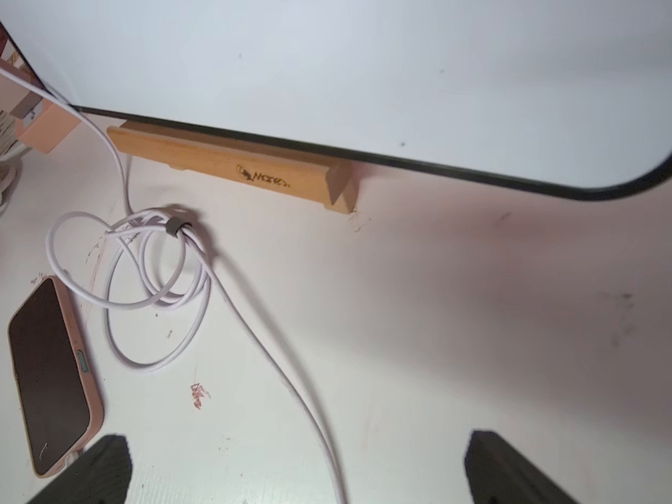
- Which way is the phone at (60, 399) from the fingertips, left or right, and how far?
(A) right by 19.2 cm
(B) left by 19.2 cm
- (B) left by 19.2 cm
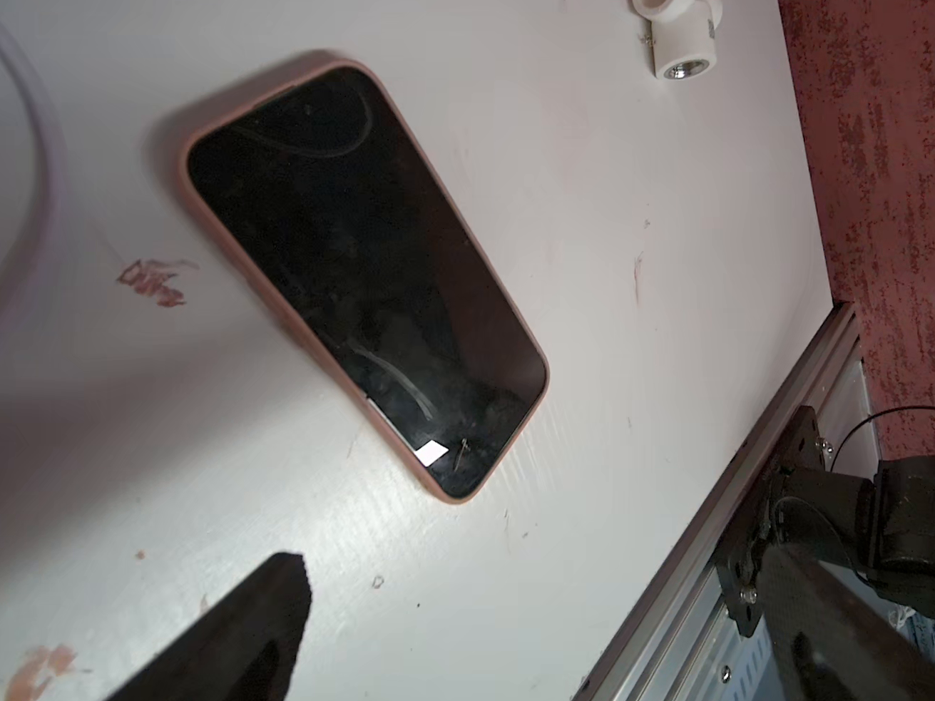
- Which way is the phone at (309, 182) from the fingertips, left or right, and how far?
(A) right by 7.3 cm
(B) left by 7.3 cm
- (B) left by 7.3 cm
